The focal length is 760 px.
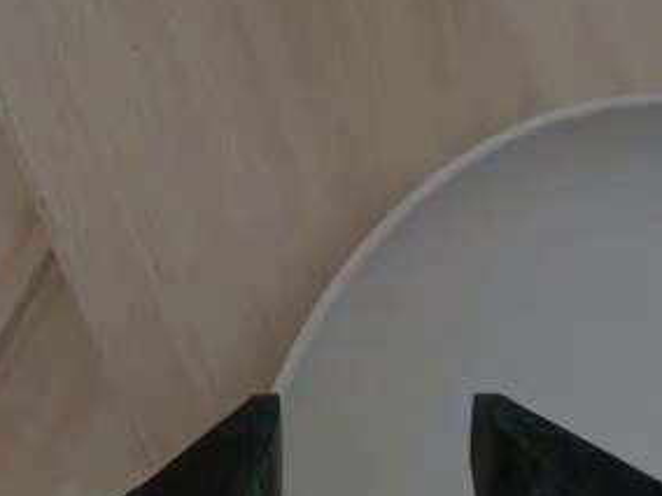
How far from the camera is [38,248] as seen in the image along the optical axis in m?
0.292

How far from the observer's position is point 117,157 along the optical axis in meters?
0.161

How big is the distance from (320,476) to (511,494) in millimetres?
66

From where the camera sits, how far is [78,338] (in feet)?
0.953

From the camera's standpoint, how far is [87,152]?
0.523 feet

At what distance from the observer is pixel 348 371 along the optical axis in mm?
150

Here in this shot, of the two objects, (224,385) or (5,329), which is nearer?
(224,385)

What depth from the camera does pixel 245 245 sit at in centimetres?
16.6

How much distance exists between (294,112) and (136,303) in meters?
0.056

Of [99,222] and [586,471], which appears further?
[99,222]

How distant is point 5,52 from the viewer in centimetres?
15.8

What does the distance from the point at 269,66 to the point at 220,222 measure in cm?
3.8

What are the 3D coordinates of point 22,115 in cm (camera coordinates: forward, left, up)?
(15.7, 6.4, 2.7)

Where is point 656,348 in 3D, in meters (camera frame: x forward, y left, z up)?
(0.191, -0.082, -0.026)

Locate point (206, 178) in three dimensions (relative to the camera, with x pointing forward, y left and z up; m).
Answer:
(0.166, 0.027, 0.015)

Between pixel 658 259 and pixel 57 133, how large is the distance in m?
0.142

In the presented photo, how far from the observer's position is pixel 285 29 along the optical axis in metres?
0.177

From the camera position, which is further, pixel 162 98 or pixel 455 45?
pixel 455 45

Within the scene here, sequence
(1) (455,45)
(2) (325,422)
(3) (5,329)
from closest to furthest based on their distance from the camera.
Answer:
1. (2) (325,422)
2. (1) (455,45)
3. (3) (5,329)

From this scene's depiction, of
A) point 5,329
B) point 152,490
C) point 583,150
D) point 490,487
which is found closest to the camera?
point 152,490

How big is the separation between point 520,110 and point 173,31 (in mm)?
87

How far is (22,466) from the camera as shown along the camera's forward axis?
0.907 ft
